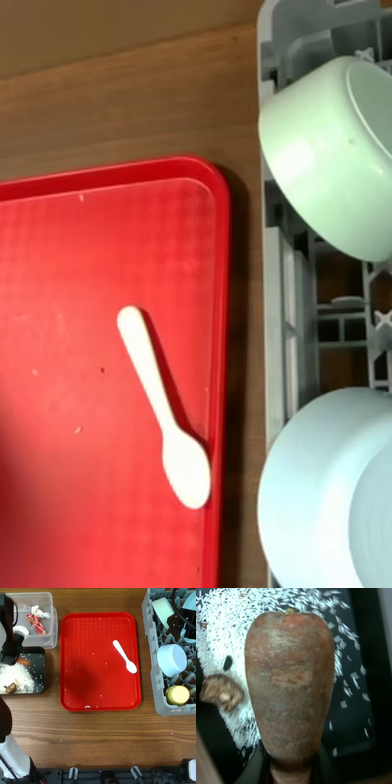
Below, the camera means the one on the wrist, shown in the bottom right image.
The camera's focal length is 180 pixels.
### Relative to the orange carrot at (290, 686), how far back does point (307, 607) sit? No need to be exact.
approx. 12 cm

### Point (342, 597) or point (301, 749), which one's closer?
point (301, 749)

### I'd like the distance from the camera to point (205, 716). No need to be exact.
approx. 18 cm

